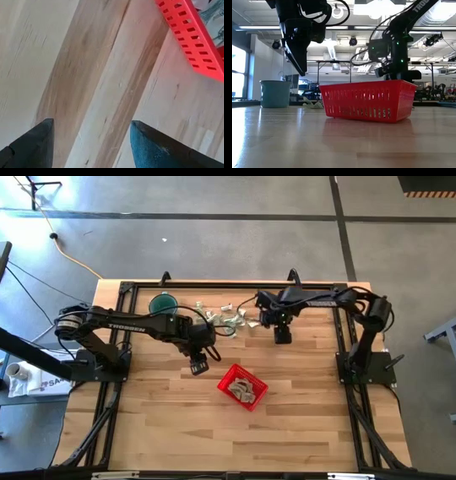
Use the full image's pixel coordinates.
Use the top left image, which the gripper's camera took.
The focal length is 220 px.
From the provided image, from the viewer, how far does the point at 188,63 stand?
9.06 inches

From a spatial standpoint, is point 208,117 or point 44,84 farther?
point 208,117

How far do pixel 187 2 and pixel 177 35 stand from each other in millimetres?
52

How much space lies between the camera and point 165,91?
225 millimetres

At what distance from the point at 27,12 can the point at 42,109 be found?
8.7 centimetres

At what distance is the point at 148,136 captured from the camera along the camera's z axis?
8.9 centimetres

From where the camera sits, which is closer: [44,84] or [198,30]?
[198,30]

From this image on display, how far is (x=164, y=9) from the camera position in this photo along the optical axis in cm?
20.5

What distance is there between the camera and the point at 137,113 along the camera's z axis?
21.8cm

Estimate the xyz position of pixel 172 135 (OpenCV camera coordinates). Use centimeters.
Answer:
(5.9, 5.2, 22.9)

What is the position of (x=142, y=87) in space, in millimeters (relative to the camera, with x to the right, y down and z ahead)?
(28, 4, 218)

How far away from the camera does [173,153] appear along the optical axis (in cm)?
7.5

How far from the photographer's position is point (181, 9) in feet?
0.578

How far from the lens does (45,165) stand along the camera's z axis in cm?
8.2

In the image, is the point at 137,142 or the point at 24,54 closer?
the point at 137,142

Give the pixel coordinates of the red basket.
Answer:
(209, 45)

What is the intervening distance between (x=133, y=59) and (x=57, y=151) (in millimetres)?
113

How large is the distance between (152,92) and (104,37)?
71 mm
